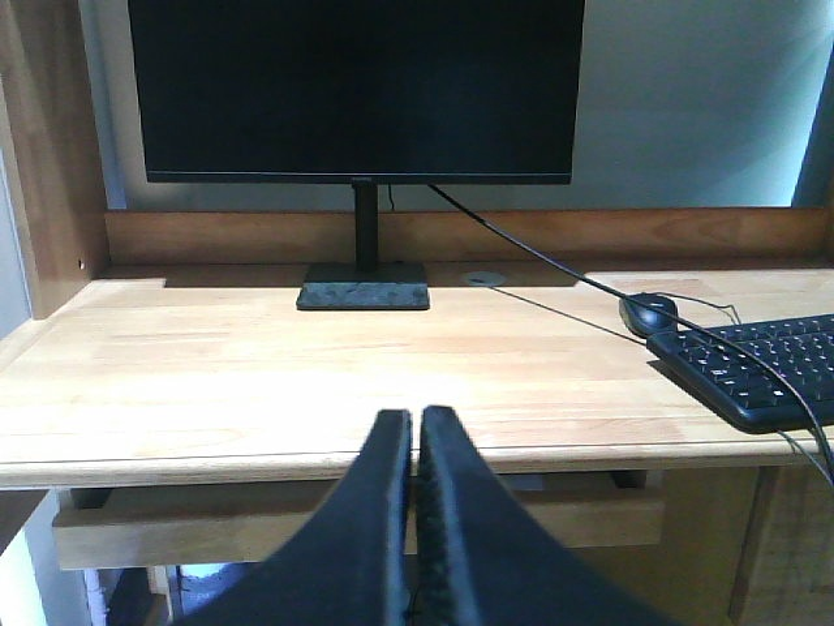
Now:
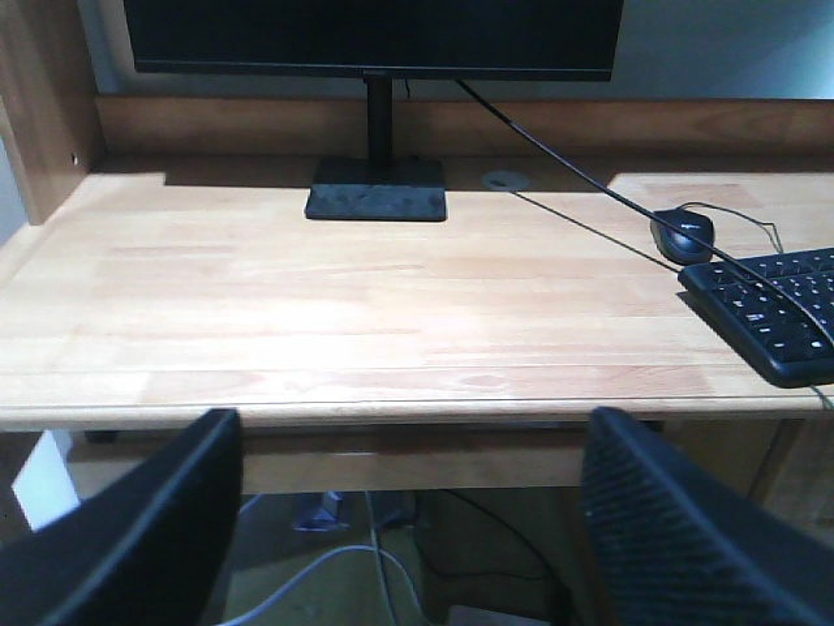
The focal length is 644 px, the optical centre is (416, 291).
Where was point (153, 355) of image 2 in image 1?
[147, 418]
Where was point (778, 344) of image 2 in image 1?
[743, 394]
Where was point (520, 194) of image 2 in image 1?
[498, 289]
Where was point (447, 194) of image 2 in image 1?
[430, 289]
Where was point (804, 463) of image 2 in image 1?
[788, 517]
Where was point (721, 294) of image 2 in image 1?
[686, 355]
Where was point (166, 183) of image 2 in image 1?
[166, 285]
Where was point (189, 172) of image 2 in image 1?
[188, 277]
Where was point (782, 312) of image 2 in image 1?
[744, 368]
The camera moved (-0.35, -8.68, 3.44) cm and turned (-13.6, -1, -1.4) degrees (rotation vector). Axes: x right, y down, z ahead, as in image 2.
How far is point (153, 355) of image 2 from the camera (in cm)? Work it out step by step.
Same point in image 1: (147, 418)
Lens distortion: small
With the camera's turn undone = (147, 418) rotated by (13.6, 1, 1.4) degrees = (163, 257)
Shift in y = 257 - 355 = -98 px
Pixels from centre = 257 - 291 = -34 px
Depth = (focal length * move down - pixels from centre * move ahead) / shift = (644 * (-8.68) - (-34) * 3.44) / (-98) = (-5589.92 - (-116.96)) / (-98) = -5472.96 / (-98) = 55.8 cm
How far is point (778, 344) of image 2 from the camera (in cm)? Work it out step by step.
Same point in image 1: (743, 394)
Lens distortion: small
With the camera's turn undone = (743, 394) rotated by (13.6, 1, 1.4) degrees = (753, 248)
Shift in y = 248 - 344 = -96 px
Pixels from centre = 248 - 291 = -43 px
Depth = (focal length * move down - pixels from centre * move ahead) / shift = (644 * (-8.68) - (-43) * 3.44) / (-96) = (-5589.92 - (-147.92)) / (-96) = -5442 / (-96) = 56.7 cm
